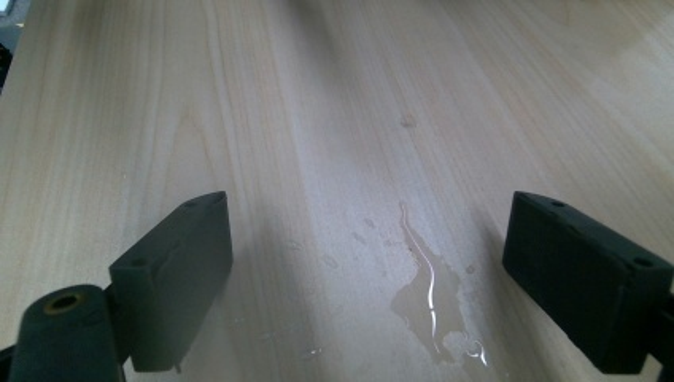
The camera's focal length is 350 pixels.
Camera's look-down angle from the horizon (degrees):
61 deg
